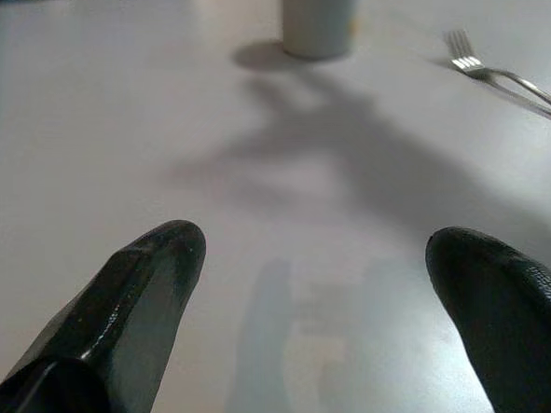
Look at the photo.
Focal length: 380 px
**Question:** Compare the spot at pixel (372, 40) with the spot at pixel (280, 144): which one is closer to the camera?
**Answer:** The spot at pixel (280, 144).

**Question:** So how far away from us is the spot at pixel (268, 175) in this picture?
**Answer:** 0.212 m.

**Question:** What distance separates the spot at pixel (353, 394) from the camera?
**Answer:** 0.126 m.

**Question:** Which object has the greater depth, the spot at pixel (420, 77) or the spot at pixel (547, 225)?
**Answer:** The spot at pixel (420, 77).

**Question:** Can you tell if the spot at pixel (509, 364) is more than 0.1 m away from the camera?
**Answer:** No.

**Question:** Distance, the spot at pixel (420, 77) to the spot at pixel (353, 394)?
**Answer:** 0.260 m.

